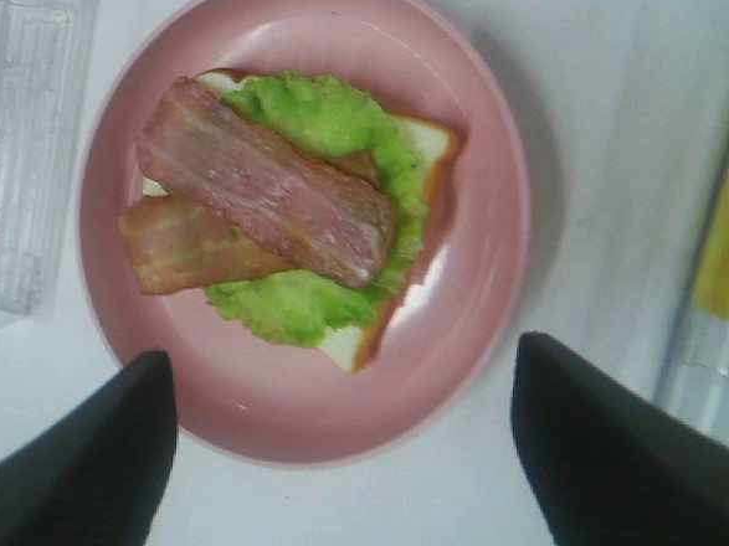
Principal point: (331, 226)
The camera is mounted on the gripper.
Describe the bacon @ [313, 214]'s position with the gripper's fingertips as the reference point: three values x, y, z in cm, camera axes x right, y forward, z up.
-0.7, 12.6, 3.6

